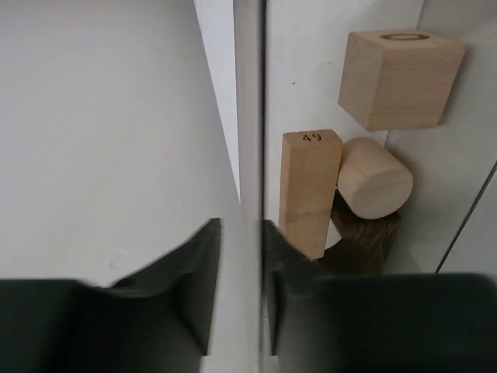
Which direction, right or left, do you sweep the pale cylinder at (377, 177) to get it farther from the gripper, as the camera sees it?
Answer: Right.
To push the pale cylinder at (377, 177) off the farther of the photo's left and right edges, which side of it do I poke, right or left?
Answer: Right.
